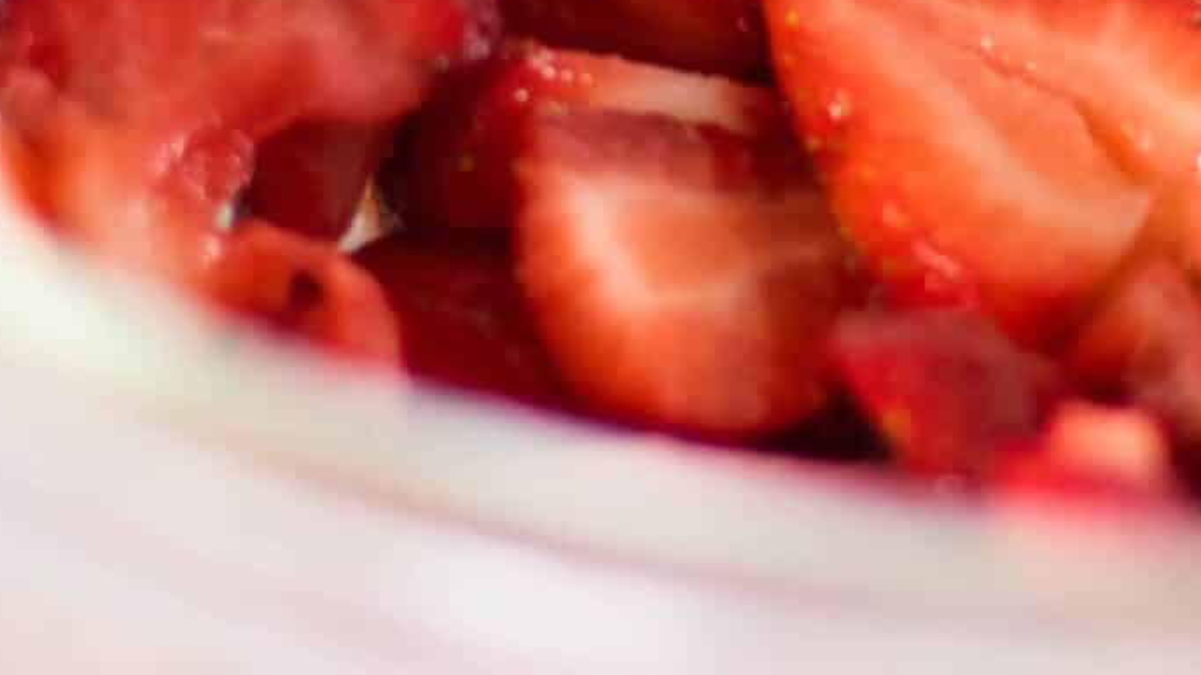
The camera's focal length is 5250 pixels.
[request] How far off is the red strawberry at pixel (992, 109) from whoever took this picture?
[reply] 34.4 cm
